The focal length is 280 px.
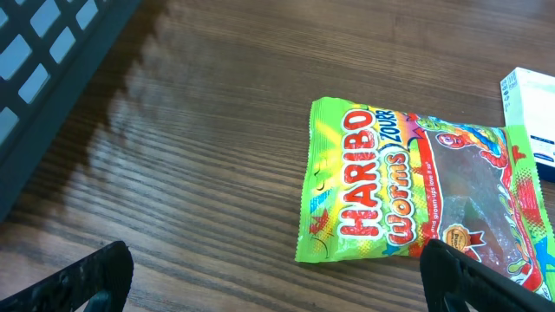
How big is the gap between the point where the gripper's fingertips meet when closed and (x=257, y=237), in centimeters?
10.8

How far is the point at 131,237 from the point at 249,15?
9.90 inches

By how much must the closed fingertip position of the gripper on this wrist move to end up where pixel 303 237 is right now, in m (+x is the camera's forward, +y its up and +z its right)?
(0.093, -0.020, 0.018)

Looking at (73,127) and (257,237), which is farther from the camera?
(73,127)

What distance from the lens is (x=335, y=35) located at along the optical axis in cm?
30.5

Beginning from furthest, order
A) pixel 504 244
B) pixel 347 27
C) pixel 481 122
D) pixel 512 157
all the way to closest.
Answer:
1. pixel 347 27
2. pixel 481 122
3. pixel 512 157
4. pixel 504 244

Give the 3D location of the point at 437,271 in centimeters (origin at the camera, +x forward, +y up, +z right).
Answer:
(8.4, -3.5, 4.8)

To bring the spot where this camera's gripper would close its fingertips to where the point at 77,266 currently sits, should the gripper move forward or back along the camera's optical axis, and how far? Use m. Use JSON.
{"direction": "back", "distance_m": 0.023}

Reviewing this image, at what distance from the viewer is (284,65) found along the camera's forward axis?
0.277 m

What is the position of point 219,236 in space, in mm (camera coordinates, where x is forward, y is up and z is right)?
(197, -56, -41)

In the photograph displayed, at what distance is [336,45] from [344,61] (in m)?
0.025

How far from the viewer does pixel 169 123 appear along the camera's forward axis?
0.775 ft

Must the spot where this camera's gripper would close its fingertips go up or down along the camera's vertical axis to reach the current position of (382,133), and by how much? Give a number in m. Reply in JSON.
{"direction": "up", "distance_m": 0.051}

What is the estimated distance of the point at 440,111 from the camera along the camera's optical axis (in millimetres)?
267

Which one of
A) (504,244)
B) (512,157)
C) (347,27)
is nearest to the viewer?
(504,244)

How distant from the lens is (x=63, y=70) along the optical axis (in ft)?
0.685

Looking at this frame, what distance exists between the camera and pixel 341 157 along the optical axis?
8.25 inches

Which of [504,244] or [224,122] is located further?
[224,122]

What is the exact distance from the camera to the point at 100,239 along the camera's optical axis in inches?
7.47

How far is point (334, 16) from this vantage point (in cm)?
31.9

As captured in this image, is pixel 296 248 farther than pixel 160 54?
No

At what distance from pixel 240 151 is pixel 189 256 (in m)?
0.088

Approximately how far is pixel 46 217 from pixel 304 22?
293mm

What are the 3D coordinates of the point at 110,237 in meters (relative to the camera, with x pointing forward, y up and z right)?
(0.191, -0.055, -0.115)

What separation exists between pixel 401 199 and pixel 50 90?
0.257 m

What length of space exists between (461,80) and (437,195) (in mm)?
171

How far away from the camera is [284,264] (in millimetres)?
192
